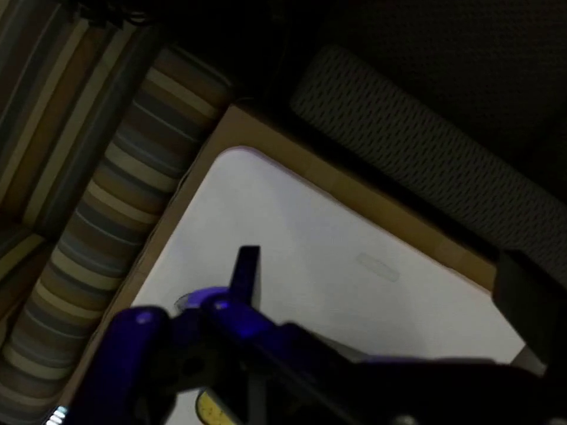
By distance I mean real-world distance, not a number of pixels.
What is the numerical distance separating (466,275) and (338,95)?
36.9 centimetres

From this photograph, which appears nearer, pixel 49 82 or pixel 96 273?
pixel 96 273

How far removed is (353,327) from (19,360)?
1.972 ft

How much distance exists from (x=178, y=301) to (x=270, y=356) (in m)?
0.645

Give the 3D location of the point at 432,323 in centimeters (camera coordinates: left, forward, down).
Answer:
(-25.2, 72.0, 18.7)

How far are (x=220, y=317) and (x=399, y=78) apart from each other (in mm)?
828

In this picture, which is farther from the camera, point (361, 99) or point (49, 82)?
point (49, 82)

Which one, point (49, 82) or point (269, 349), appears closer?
point (269, 349)

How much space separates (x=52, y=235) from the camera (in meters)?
0.987

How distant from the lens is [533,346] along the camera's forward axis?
0.132m

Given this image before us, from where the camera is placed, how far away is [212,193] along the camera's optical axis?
659 millimetres

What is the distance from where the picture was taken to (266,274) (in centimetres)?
68.8

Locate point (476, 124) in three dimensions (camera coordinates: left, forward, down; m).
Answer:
(-0.395, 0.871, -0.179)

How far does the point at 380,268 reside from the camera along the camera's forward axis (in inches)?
27.04

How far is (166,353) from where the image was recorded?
0.350 feet

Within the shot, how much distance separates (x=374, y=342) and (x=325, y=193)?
0.892ft

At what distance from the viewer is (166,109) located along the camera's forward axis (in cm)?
67.0

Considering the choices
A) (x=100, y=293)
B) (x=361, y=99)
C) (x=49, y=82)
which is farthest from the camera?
(x=49, y=82)

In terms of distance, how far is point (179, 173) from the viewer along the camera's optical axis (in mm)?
715

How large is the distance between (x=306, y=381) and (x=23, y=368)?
2.936ft

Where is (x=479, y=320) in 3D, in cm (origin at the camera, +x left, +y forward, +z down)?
(-33.3, 72.3, 18.3)

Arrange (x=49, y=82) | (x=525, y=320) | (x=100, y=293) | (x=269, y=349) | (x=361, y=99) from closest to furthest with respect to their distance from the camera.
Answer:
(x=269, y=349)
(x=525, y=320)
(x=361, y=99)
(x=100, y=293)
(x=49, y=82)

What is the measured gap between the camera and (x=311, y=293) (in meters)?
0.697
